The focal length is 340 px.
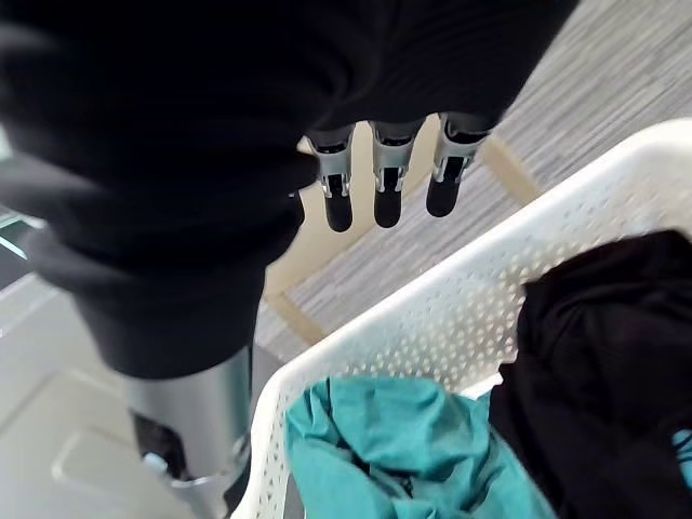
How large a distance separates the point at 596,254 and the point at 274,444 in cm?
26.7

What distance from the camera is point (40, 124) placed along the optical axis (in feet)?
0.128

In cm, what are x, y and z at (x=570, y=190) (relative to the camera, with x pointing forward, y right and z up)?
(20.5, 14.4, 5.1)

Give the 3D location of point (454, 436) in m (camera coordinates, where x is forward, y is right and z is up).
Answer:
(0.243, 0.088, -0.114)

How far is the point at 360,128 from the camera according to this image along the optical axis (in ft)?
1.154

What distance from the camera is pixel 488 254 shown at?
0.234m

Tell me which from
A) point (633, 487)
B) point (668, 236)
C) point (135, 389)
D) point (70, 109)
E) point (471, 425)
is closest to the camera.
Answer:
point (70, 109)

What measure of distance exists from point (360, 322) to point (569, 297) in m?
0.139

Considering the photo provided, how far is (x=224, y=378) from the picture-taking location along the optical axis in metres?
0.064

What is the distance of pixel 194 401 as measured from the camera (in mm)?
63

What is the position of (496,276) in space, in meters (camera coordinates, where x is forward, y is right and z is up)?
(0.241, 0.117, 0.000)

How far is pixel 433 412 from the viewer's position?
25.1 centimetres

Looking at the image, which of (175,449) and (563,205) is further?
(563,205)

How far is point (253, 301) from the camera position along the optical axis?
0.207ft

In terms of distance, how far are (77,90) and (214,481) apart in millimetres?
74

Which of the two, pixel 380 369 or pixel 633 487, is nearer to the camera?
pixel 633 487

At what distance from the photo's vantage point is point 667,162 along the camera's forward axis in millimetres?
186

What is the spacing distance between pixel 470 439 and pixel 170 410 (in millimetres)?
239

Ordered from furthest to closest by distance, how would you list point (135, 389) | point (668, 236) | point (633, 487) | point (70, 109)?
point (668, 236)
point (633, 487)
point (135, 389)
point (70, 109)

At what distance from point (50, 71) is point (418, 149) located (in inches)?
14.20

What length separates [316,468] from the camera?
25.4 centimetres

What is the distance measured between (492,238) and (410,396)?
0.435ft

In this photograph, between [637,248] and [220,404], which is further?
[637,248]
